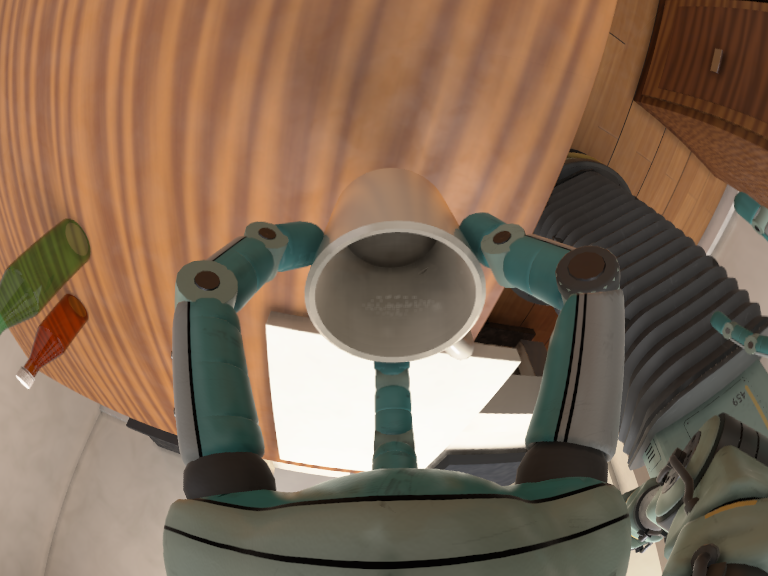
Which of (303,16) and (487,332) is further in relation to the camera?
(487,332)

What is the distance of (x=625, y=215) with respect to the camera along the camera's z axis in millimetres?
524

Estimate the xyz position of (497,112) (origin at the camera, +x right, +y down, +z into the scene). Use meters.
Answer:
(0.096, -0.148, 0.221)

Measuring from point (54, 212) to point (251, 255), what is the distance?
1.537 feet

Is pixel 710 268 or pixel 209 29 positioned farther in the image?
pixel 710 268

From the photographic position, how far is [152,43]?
16.1 cm

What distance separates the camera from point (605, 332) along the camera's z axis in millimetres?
54

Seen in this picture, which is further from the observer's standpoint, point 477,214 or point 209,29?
point 209,29

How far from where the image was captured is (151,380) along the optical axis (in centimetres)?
47.4

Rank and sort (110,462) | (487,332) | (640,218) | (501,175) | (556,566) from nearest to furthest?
(556,566) < (501,175) < (640,218) < (487,332) < (110,462)

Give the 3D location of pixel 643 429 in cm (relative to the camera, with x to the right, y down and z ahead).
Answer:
(43.0, 23.4, 34.6)

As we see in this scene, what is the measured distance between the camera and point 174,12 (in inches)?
5.81

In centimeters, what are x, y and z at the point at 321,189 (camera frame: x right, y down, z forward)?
(-5.6, -8.9, 26.6)

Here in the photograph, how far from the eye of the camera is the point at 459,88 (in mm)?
210

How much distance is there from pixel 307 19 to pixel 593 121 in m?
1.125

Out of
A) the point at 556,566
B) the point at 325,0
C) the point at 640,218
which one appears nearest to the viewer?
the point at 556,566

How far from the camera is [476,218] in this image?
0.112 meters

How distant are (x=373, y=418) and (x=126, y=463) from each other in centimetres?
332.3

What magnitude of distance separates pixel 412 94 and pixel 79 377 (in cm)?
97.4

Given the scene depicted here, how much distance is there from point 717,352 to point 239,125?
0.655 meters

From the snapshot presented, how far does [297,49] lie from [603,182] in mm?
799

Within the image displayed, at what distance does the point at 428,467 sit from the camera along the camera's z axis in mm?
1040

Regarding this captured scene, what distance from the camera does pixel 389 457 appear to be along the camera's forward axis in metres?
0.112
